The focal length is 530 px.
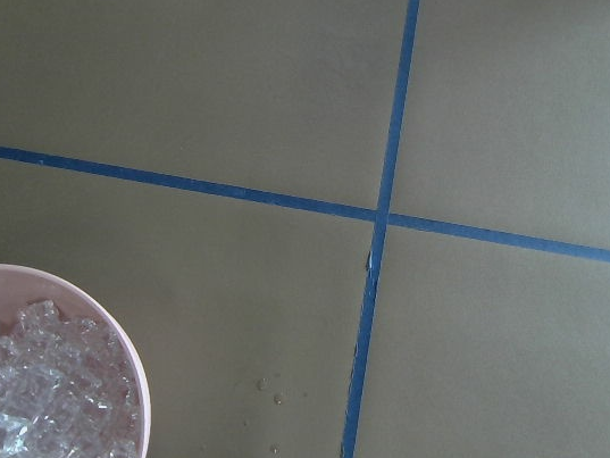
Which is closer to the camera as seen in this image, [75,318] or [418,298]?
[75,318]

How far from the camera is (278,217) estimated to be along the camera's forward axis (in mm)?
438

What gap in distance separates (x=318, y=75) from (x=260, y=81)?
0.052 metres

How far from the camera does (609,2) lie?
48.0cm

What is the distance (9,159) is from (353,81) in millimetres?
300

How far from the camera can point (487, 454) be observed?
1.332 ft

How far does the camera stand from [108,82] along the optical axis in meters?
0.459

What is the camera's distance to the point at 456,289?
0.429m

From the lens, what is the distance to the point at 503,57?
0.468 meters

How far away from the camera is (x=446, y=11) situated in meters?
0.476

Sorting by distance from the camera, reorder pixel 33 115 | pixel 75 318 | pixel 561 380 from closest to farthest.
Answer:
1. pixel 75 318
2. pixel 561 380
3. pixel 33 115

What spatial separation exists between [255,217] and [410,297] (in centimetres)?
14.4

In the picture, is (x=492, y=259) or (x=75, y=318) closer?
(x=75, y=318)

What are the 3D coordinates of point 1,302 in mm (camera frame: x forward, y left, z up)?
(378, 214, -52)

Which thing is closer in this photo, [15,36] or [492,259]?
[492,259]

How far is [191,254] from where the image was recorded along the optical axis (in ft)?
1.416

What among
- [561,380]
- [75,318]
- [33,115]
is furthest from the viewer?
[33,115]

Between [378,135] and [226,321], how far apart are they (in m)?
0.202

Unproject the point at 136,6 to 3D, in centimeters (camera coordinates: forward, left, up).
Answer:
(47.3, 15.2, 20.2)

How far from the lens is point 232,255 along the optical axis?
17.01 inches

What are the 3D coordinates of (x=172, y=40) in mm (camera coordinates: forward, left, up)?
(468, 119, 169)

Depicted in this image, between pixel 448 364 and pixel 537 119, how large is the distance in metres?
0.227
